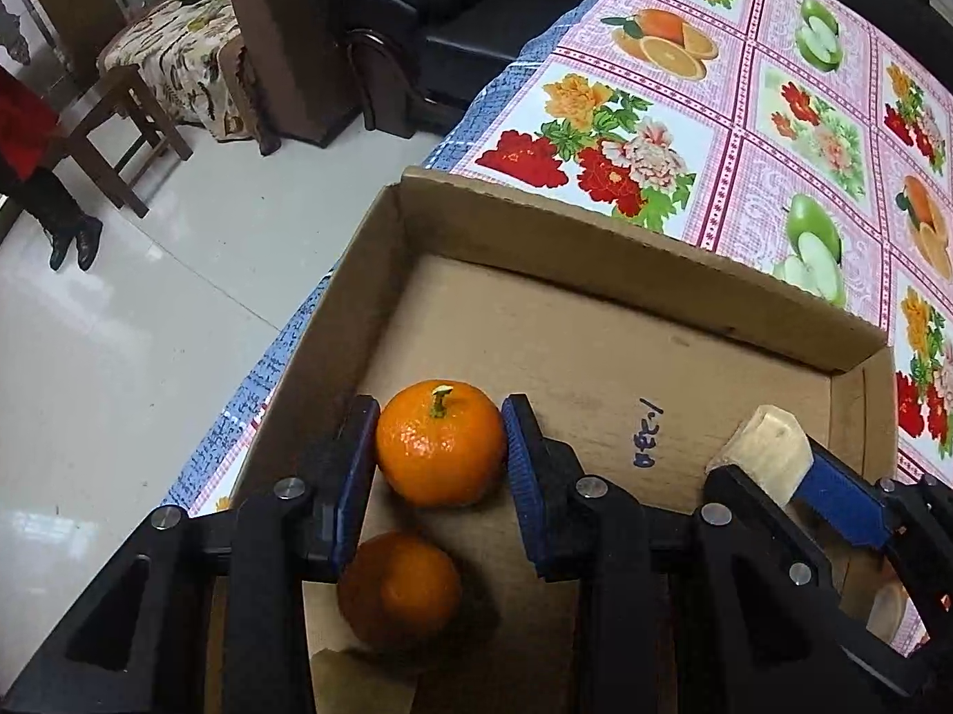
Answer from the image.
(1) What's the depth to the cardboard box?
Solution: approximately 15.2 centimetres
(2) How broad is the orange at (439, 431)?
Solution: approximately 3.3 centimetres
